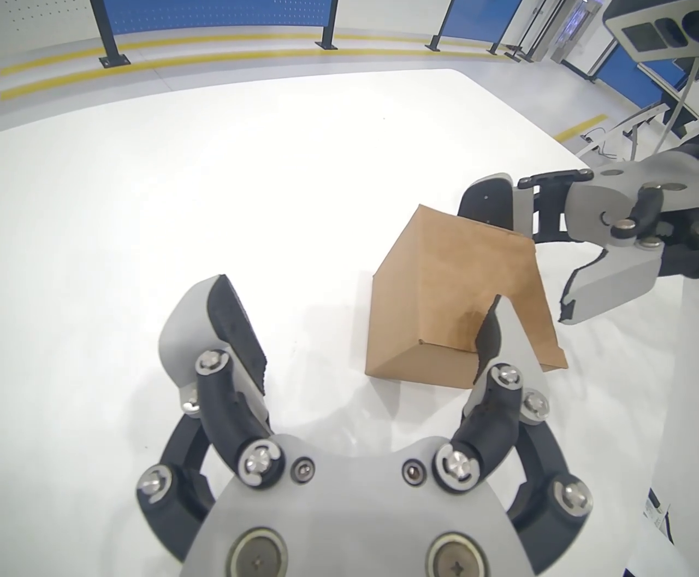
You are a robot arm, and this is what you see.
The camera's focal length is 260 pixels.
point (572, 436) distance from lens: 7.5 in
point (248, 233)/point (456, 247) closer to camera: point (456, 247)
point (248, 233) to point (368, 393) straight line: 6.1 in
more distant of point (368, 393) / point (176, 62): point (176, 62)
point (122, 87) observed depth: 48.4 in
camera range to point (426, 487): 2.0 in
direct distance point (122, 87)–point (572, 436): 81.6 in
